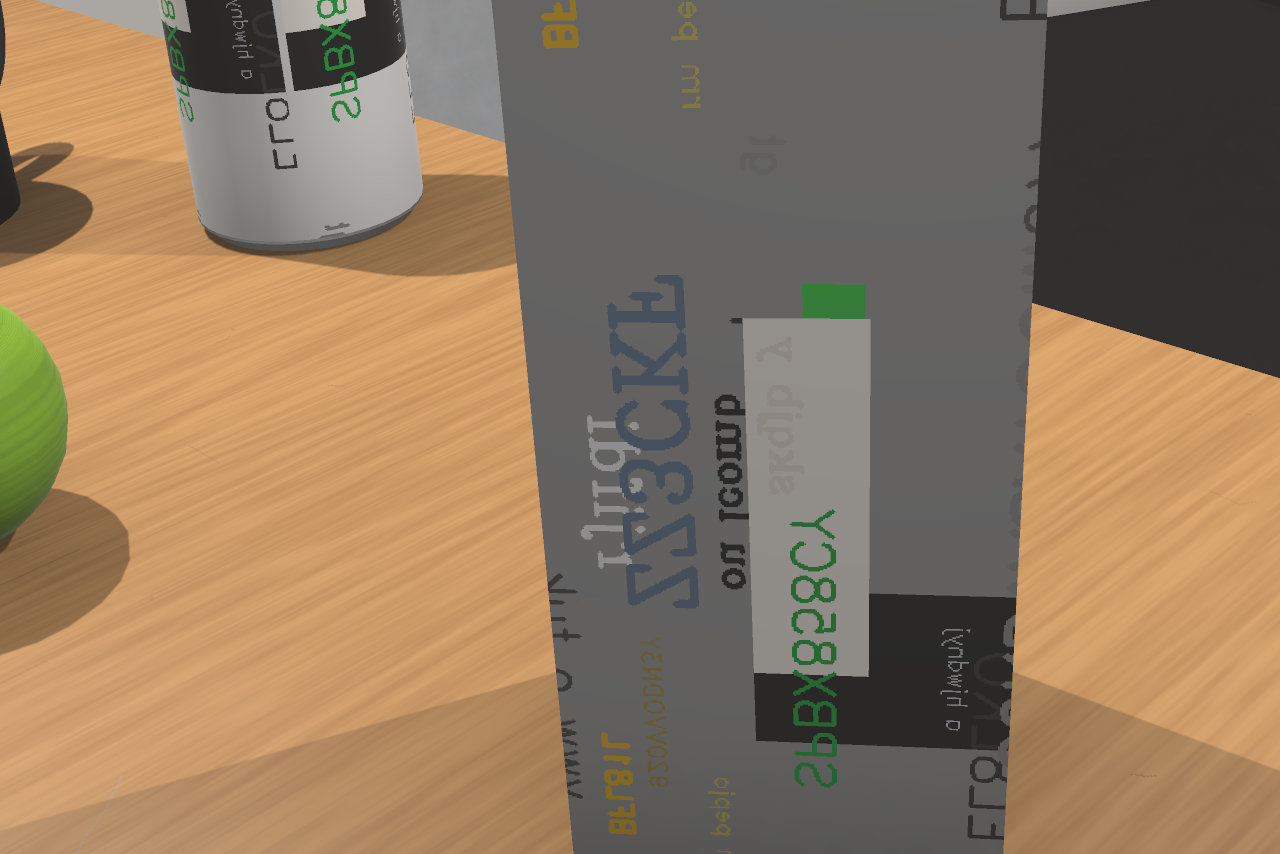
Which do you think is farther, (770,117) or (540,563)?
(540,563)

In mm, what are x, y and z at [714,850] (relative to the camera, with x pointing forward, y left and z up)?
(294, -12, -70)

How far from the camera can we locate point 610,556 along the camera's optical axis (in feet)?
0.88

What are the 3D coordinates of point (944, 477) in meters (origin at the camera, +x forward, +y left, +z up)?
(0.255, -0.043, -0.007)

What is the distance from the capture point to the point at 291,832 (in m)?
0.32

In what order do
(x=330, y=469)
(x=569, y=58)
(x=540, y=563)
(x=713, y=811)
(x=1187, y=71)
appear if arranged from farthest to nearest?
(x=1187, y=71), (x=330, y=469), (x=540, y=563), (x=713, y=811), (x=569, y=58)

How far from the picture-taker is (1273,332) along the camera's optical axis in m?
2.20

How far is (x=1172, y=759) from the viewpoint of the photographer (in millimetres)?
324

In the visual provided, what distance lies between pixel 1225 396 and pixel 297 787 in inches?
9.84

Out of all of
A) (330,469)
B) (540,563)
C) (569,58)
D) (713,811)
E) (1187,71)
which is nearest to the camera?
(569,58)

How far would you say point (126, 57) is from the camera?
772mm

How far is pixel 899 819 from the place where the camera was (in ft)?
0.94

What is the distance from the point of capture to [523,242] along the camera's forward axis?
0.808 ft

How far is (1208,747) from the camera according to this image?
32.7 centimetres

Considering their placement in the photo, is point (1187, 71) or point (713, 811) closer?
point (713, 811)

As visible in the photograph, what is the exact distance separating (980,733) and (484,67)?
99.49 inches

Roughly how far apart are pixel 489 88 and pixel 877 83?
2.56 metres

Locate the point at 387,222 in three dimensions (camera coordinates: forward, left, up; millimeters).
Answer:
(570, 81, 65)

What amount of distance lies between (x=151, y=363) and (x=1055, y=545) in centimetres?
25.5

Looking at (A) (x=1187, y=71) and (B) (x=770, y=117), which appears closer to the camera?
(B) (x=770, y=117)

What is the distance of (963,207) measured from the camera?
0.772 feet

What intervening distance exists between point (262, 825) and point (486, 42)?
8.116ft

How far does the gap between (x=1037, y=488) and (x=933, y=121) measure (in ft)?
0.64
